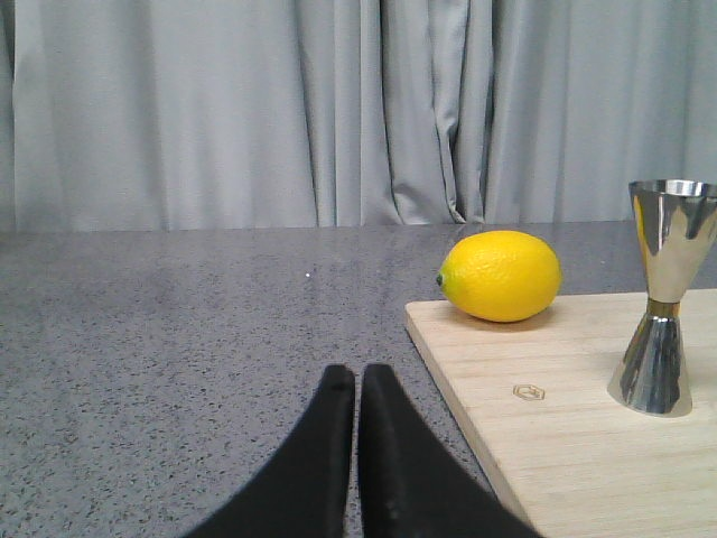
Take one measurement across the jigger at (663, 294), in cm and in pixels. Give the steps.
Real size ≈ 12.2 cm
Edges: (652, 414), (675, 179)
Size in pixels = √((675 - 652)² + (414 - 179)²) = 236 px
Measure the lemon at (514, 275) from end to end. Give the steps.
Real size ≈ 8.5 cm
Edges: (437, 275), (560, 275)
Size in pixels = 560 - 437 = 123 px
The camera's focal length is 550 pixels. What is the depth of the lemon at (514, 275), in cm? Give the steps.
Depth = focal length · real size / size in pixels = 550 · 8.5 / 123 = 38.0 cm
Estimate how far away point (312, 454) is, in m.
0.078
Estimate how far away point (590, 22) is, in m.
0.756
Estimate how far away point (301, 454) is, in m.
0.078
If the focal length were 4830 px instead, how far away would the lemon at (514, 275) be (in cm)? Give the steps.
Depth = focal length · real size / size in pixels = 4830 · 8.5 / 123 = 333.8 cm
